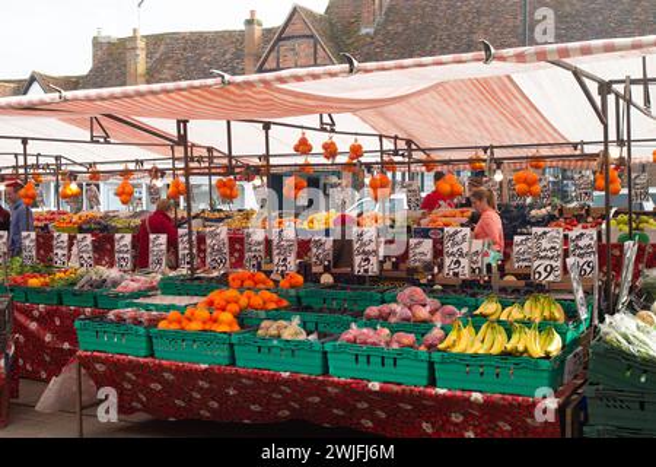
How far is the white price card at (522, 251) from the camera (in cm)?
674.2
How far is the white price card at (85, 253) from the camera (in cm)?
782.0
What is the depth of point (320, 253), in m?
7.492
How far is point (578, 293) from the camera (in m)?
4.215
